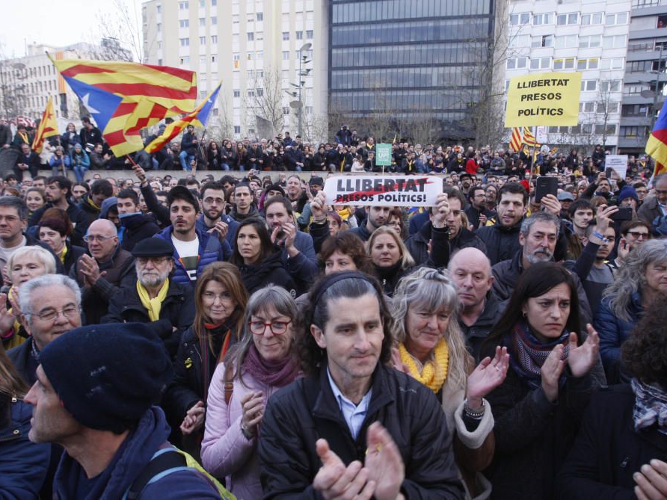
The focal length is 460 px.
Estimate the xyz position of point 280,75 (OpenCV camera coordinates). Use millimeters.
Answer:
(-8017, -26620, 71038)

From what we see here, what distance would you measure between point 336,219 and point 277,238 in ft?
3.67

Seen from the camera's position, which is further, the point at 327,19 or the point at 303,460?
the point at 327,19

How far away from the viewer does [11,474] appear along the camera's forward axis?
6.88 ft

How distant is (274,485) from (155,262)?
2.69 metres

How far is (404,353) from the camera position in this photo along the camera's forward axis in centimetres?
277

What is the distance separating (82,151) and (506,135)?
38120 mm

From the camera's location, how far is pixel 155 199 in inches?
270

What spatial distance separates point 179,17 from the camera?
73732mm

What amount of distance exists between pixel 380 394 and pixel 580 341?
1484mm

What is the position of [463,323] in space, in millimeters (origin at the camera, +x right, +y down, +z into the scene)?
(965, 542, 3389)

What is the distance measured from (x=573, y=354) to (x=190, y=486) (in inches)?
77.1

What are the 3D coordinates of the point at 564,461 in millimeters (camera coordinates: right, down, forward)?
(1206, 1106, 2381)

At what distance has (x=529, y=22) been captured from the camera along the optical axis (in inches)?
2587

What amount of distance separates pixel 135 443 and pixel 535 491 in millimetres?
2076

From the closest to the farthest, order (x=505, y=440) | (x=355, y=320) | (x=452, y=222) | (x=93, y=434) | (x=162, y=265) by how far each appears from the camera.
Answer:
(x=93, y=434) → (x=355, y=320) → (x=505, y=440) → (x=162, y=265) → (x=452, y=222)

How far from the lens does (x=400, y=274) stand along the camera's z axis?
178 inches

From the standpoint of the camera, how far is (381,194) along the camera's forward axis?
16.7 feet

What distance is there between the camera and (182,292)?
405cm

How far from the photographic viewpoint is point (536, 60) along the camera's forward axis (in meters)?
66.0

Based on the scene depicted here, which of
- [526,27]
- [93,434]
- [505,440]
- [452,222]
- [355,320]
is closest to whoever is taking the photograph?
[93,434]

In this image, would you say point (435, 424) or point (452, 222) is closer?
point (435, 424)

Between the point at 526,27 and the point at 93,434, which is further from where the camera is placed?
the point at 526,27
